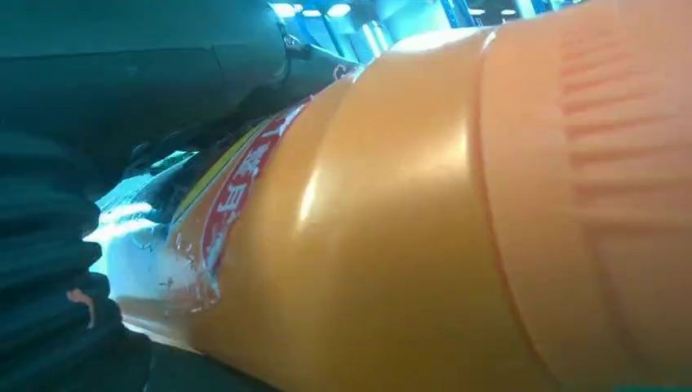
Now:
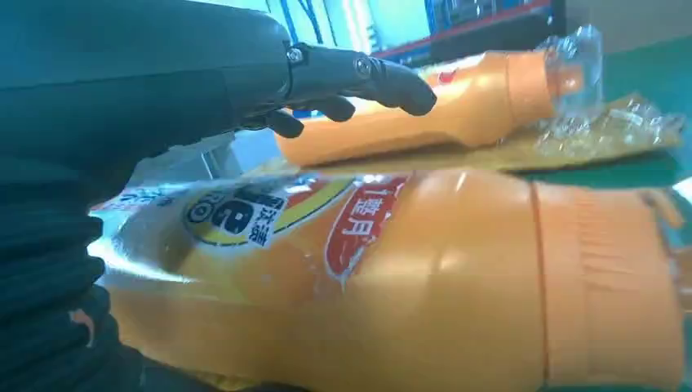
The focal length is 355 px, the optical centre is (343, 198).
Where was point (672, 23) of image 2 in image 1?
out of view
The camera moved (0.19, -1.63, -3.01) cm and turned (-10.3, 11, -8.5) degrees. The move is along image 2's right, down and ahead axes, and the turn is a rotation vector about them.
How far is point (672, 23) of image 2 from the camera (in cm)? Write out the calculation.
Match in image 1: out of view, so can't triangulate
Estimated depth ≈ 54.0 cm
